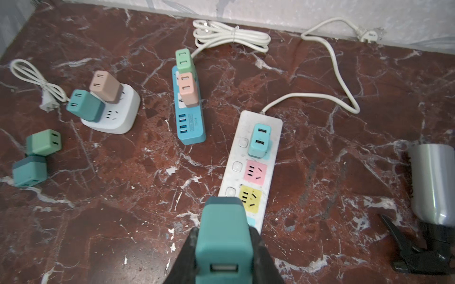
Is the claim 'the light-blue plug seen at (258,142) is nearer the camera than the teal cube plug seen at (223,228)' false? yes
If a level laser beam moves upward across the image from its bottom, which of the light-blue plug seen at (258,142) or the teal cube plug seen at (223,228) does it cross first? the teal cube plug
